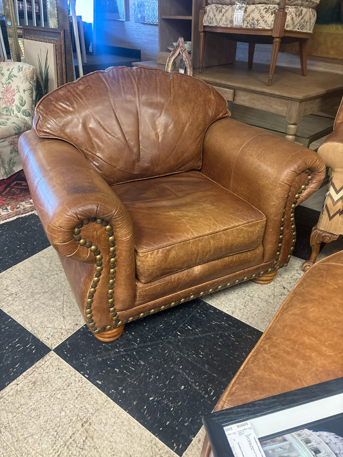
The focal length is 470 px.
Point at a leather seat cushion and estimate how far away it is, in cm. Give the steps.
Pixel: (186, 222)
Edges: (132, 221), (264, 225)
Apparent span = √((264 - 132)² + (225 - 221)²) = 132 px
True span ≈ 50.6 cm
Depth = focal length · true span / apparent span = 470 · 50.6 / 132 = 180.2 cm
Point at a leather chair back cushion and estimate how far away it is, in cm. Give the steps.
Pixel: (132, 121)
Edges: (36, 117), (227, 115)
Apparent span = √((227 - 36)² + (117 - 115)²) = 191 px
True span ≈ 83.3 cm
Depth = focal length · true span / apparent span = 470 · 83.3 / 191 = 205.0 cm
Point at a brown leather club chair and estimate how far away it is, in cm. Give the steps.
Pixel: (159, 193)
Edges: (22, 159), (293, 226)
Apparent span = √((293 - 22)² + (226 - 159)²) = 279 px
True span ≈ 111.1 cm
Depth = focal length · true span / apparent span = 470 · 111.1 / 279 = 187.2 cm
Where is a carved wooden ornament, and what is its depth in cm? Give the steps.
Pixel: (176, 56)
Edges: (179, 36), (185, 74)
Apparent span = √((185 - 179)² + (74 - 36)²) = 38 px
True span ≈ 20.8 cm
Depth = focal length · true span / apparent span = 470 · 20.8 / 38 = 257.3 cm
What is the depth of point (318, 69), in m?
3.10
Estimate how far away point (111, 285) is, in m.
1.65
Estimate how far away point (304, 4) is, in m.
2.61
